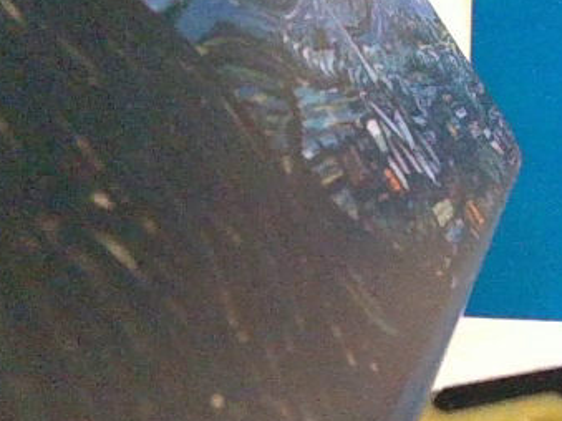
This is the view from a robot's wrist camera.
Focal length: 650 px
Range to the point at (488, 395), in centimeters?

Estimated at 13.3 cm.

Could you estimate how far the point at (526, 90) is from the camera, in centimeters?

59.4 cm, roughly.

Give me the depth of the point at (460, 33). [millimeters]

It's about 600 mm away.

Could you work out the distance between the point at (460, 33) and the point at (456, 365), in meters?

I get 0.324 m.

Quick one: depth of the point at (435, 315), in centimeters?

It's about 7.4 cm away.

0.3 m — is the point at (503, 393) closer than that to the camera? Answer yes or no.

yes

